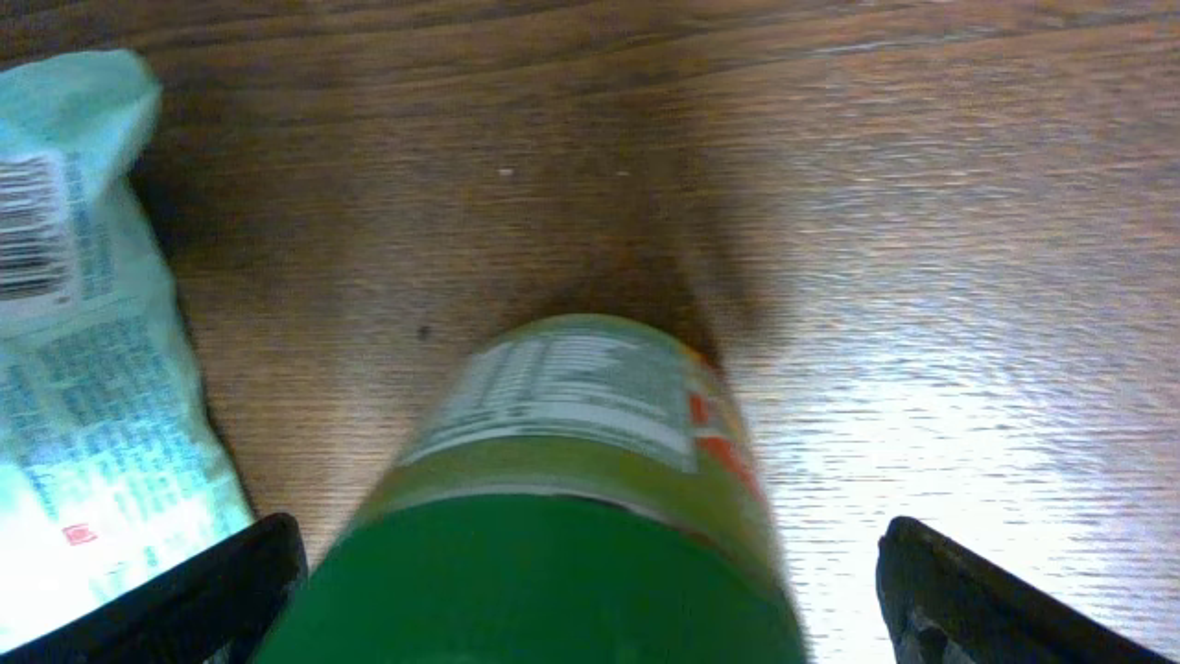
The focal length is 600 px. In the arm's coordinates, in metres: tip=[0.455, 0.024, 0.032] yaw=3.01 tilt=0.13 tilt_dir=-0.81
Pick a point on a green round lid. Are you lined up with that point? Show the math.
Green round lid: pixel (485, 580)
Going straight down, the gripper lands at: (602, 429)
Error right in the image: about -0.006 m
Error up in the image: about 0.022 m, after correcting for the viewing angle (in raw pixels, the point is below the landing spot)
Image right, in the arm's axes = (cos(yaw), sin(yaw)) = (cos(3.01), sin(3.01)) = (-0.991, 0.131)
Image up, in the arm's axes = (-sin(yaw), cos(yaw)) = (-0.131, -0.991)
Move = error right * image right + error up * image up = -0.006 * (-0.991, 0.131) + 0.022 * (-0.131, -0.991) = (0.003, -0.023) m
Target = tip + move = (0.455, 0.024) + (0.003, -0.023) = (0.458, 0.001) m
Distance to move = sqrt(0.003^2 + (-0.023)^2) = 0.023 m
Lined up (within 0.02 m)? 0.023 >= 0.02, so no
